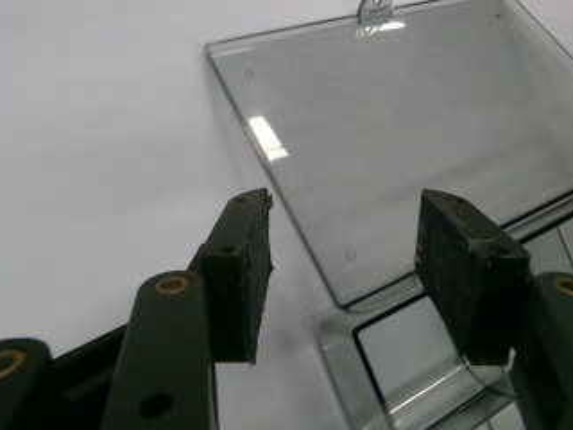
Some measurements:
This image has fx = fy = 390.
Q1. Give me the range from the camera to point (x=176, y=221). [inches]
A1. 6.2 inches.

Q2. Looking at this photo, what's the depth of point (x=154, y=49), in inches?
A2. 6.6 inches.

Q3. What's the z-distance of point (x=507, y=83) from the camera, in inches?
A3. 8.4 inches.

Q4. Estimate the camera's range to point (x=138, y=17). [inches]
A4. 6.7 inches.

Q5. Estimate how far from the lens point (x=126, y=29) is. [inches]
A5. 6.6 inches.

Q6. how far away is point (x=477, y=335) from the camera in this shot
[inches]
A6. 3.0 inches.

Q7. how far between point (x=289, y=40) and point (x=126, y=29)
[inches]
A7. 2.8 inches.

